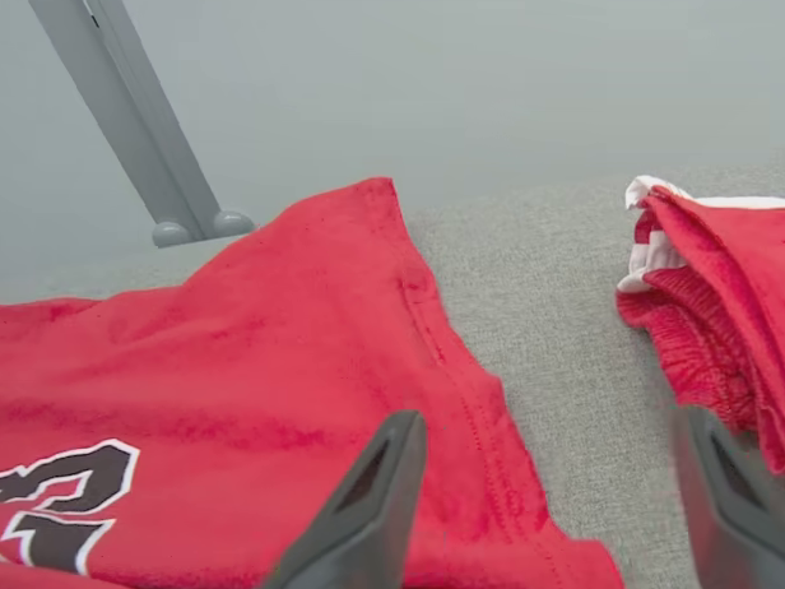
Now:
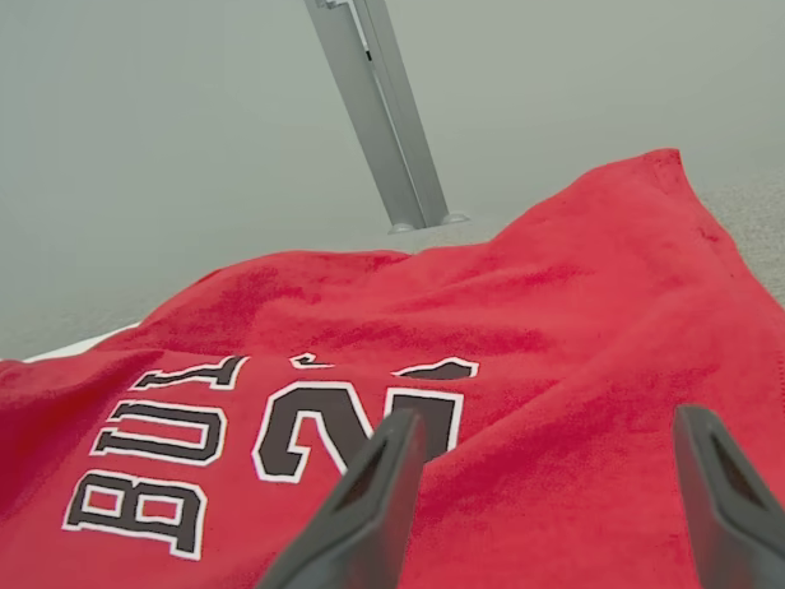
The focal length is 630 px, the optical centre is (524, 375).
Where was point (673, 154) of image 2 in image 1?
[387, 184]
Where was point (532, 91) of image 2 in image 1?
[297, 83]
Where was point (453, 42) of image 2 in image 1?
[200, 27]
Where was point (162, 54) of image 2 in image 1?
out of view
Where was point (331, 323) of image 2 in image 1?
out of view
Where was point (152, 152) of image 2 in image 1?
out of view
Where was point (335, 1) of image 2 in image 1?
out of view
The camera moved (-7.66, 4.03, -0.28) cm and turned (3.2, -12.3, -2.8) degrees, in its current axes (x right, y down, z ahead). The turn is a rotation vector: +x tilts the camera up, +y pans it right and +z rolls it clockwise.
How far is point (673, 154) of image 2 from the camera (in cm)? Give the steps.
In image 1: (387, 184)
Lens distortion: small
Corrected for the turn = (387, 184) rotated by (-3.2, 12.3, 2.8) degrees = (534, 223)
Parallax in x = 534 - 673 = -139 px
Pixels from centre = 534 - 524 = 10 px
Depth = (focal length · move right - pixels from centre · move ahead) / parallax = (630 · (-7.66) - 10 · (-0.28)) / (-139) = (-4825.8 - (-2.8)) / (-139) = -4823 / (-139) = 34.7 cm
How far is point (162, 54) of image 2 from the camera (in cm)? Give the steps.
In image 1: out of view, so can't triangulate
Depth ≈ 63.5 cm
